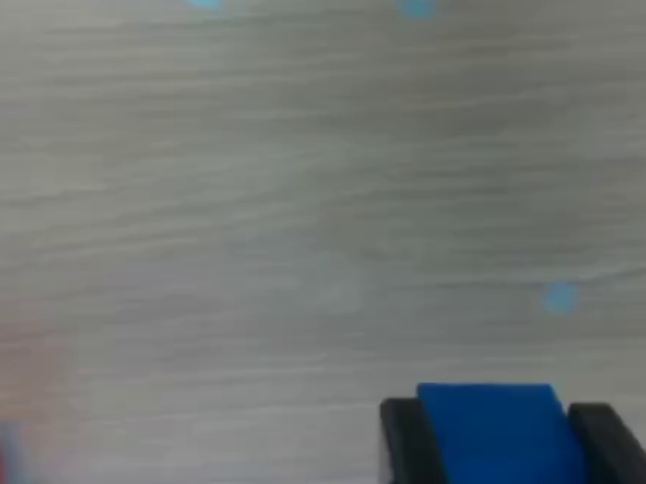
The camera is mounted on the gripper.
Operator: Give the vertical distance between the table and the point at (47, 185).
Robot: Its height is 0.0 cm.
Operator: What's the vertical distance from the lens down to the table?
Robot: It's 37.9 cm up.
